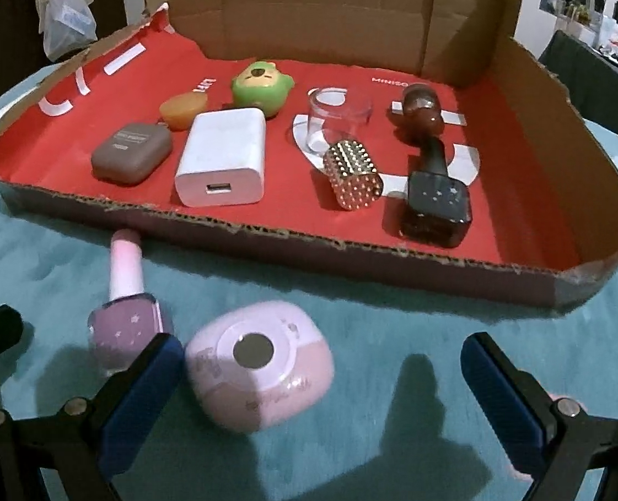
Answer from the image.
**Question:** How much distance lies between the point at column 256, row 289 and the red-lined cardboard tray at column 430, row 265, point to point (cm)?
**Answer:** 7.5 cm.

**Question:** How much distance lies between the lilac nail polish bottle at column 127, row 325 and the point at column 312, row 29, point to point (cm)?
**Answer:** 30.7 cm.

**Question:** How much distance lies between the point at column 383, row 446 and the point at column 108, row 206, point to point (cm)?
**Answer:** 14.4 cm.

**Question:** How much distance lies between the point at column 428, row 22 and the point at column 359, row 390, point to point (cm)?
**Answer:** 30.9 cm.

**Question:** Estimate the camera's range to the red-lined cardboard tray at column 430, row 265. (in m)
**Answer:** 0.113 m.

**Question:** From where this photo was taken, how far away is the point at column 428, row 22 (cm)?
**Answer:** 24.8 cm.

